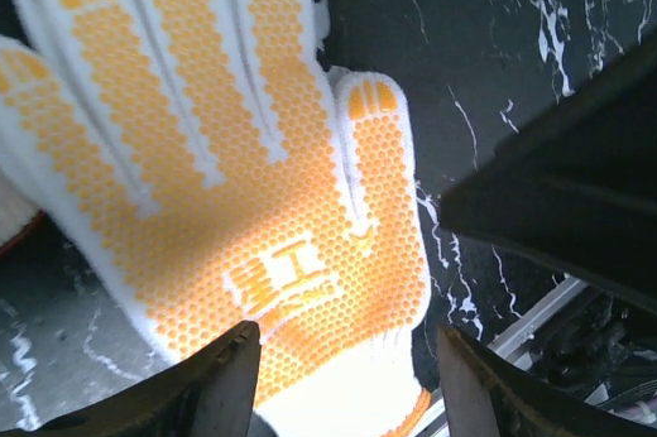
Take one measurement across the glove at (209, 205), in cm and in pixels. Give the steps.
Real size ≈ 13.3 cm
Edges: (110, 290), (364, 75)
Apparent size = √((364 - 110)² + (290 - 75)²) = 333 px
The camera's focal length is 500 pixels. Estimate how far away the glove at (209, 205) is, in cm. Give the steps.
Distance = focal length · real size / apparent size = 500 · 13.3 / 333 = 20.0 cm
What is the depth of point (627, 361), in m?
0.36
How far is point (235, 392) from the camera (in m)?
0.12
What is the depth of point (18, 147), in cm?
15.1
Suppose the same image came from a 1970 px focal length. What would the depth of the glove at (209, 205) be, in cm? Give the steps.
Distance = focal length · real size / apparent size = 1970 · 13.3 / 333 = 78.7 cm
